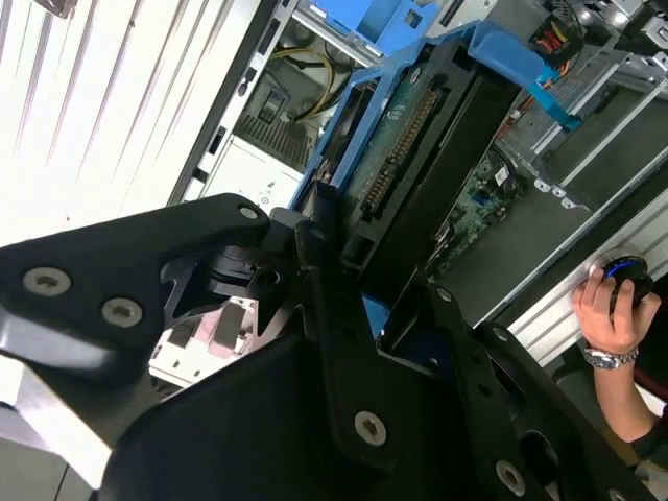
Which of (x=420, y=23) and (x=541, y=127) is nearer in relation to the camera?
(x=420, y=23)

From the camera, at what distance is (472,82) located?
0.355 feet

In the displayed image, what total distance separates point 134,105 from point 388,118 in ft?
1.491

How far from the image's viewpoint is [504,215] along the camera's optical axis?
1.710 feet

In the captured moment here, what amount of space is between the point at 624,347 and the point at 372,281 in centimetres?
64.9

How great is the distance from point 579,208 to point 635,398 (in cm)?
52.9

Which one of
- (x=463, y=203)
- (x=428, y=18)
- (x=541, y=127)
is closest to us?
(x=428, y=18)

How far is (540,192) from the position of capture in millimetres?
475

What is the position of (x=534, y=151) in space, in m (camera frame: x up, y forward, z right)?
(0.086, 0.367, 0.181)

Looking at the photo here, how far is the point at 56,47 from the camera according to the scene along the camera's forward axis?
0.463m

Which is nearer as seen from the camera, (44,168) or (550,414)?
(550,414)

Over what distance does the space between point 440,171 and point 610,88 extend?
1.559ft

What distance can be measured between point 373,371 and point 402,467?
0.016 metres

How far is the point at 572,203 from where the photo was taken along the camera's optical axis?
1.232ft

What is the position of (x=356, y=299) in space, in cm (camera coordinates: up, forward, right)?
(-1.1, 9.3, 0.5)

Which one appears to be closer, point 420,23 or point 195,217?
point 195,217

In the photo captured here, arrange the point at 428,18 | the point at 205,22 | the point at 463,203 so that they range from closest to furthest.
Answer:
the point at 428,18, the point at 205,22, the point at 463,203

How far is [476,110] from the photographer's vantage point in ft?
0.358

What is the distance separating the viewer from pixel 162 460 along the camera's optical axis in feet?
0.175

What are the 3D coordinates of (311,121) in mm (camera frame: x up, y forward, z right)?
(149, 486, -24)

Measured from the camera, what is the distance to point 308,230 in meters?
0.116

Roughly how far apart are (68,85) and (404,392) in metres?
0.563

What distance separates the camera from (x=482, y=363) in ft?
0.305
